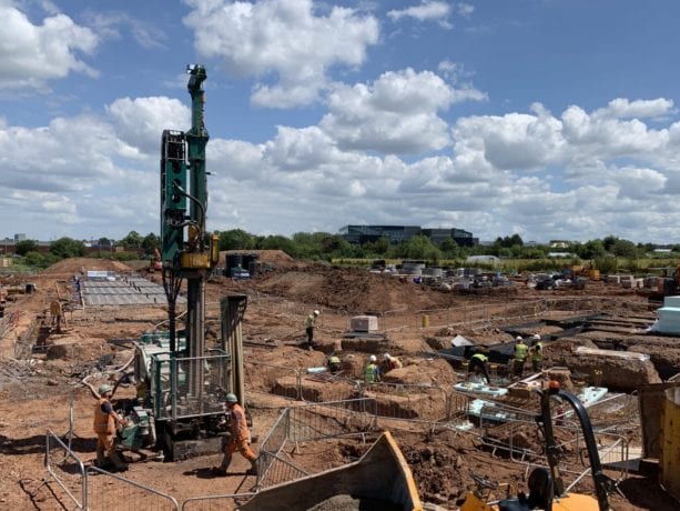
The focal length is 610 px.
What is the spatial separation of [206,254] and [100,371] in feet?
28.7

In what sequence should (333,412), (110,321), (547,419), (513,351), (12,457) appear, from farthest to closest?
(110,321)
(513,351)
(333,412)
(12,457)
(547,419)

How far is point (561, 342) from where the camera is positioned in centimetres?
2215

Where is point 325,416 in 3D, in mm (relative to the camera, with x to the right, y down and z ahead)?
(-296, 3334, 12686)

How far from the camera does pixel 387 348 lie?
22.4 metres

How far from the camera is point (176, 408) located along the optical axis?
10.4 meters

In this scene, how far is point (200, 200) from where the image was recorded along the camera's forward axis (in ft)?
36.8

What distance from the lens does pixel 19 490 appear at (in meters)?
9.19

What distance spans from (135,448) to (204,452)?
1205 millimetres

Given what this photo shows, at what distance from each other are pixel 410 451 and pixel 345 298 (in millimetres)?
31446

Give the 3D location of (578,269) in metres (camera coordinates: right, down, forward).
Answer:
(24.24, 1.41, 61.23)

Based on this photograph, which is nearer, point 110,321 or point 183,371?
point 183,371

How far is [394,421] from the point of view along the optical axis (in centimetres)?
1288

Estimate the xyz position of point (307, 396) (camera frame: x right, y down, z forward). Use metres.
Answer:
(-0.80, 3.52, 15.30)

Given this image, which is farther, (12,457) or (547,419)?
(12,457)

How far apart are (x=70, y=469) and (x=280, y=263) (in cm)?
5800

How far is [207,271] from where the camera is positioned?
36.5 ft

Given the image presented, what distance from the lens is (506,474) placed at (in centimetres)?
932

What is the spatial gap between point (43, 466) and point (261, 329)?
1905cm

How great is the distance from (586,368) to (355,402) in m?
8.58

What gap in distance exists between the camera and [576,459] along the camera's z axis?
10.3m

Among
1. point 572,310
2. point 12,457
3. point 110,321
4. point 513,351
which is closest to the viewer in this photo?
point 12,457
